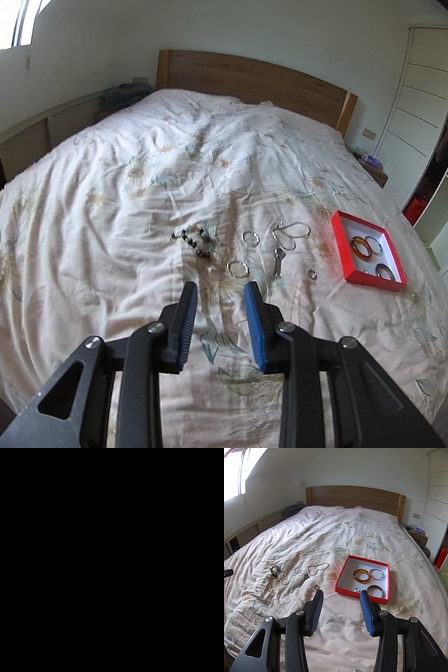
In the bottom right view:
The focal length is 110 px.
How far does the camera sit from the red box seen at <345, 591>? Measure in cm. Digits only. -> 37.1
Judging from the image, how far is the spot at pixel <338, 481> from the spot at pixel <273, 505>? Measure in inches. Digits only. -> 50.1
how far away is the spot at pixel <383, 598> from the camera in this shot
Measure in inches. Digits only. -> 12.9
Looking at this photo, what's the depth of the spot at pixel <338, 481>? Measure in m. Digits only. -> 1.546
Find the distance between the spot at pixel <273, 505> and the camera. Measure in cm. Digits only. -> 153.4
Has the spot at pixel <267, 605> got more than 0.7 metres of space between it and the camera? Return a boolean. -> false
